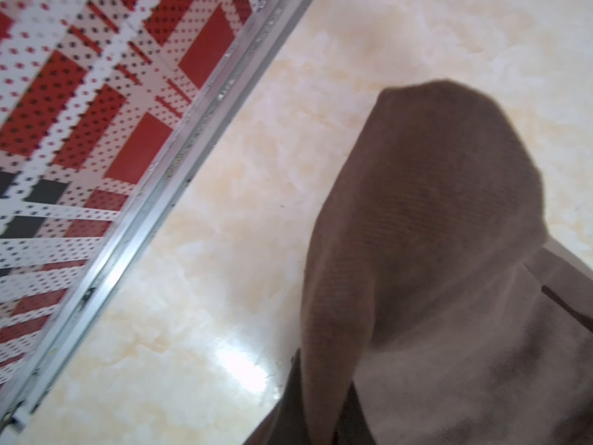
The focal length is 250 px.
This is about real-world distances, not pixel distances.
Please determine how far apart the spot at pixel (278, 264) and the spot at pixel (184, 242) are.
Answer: 8.5 centimeters
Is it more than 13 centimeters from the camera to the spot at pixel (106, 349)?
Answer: yes
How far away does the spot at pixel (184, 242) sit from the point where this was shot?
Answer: 22.6 centimeters
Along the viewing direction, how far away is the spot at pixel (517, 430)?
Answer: 14.8 centimeters
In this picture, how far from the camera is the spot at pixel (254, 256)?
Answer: 21.9 centimeters
